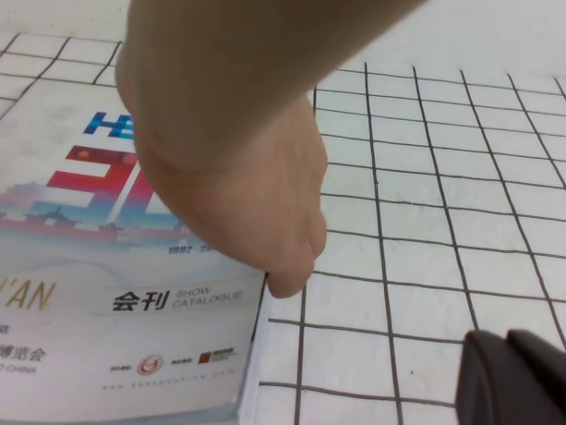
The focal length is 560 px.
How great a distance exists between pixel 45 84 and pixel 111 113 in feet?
0.263

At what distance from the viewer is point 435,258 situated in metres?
0.348

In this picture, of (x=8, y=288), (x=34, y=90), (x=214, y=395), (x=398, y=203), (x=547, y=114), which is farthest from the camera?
(x=547, y=114)

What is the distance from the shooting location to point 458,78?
541 mm

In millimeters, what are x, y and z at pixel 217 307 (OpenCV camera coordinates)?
(-34, 49, 290)

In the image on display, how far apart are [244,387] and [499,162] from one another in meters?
0.287

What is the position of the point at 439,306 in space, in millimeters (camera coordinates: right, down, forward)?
(88, 53, 318)

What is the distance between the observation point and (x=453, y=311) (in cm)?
31.6

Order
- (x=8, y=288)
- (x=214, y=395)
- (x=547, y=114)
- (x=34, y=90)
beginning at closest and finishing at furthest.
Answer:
(x=214, y=395), (x=8, y=288), (x=34, y=90), (x=547, y=114)

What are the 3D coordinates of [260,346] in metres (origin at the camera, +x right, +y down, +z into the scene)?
(-0.011, 0.067, 0.279)

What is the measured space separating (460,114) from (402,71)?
0.082m

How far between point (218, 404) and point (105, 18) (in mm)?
417

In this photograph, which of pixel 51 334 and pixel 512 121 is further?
pixel 512 121

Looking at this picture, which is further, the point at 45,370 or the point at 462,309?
the point at 462,309

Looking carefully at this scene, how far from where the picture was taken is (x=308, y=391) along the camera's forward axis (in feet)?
0.879

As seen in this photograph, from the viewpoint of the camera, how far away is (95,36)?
0.544 metres

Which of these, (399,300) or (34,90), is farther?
(34,90)

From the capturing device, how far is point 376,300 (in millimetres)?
316

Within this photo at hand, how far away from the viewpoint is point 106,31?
0.542 meters

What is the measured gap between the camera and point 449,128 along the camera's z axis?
47.0 cm

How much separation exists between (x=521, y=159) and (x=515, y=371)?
385mm

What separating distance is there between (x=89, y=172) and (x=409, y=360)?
0.231m

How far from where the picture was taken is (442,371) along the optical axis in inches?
11.20
